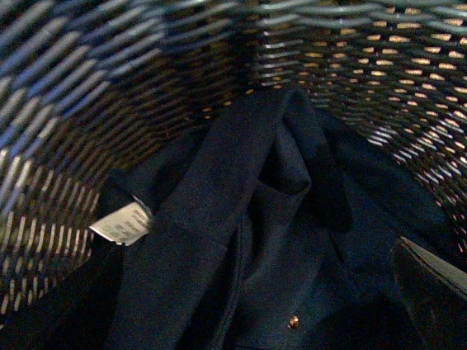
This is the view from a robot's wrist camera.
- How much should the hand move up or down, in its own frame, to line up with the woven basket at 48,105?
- 2.2 centimetres up
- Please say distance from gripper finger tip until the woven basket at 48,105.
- Approx. 11.4 centimetres
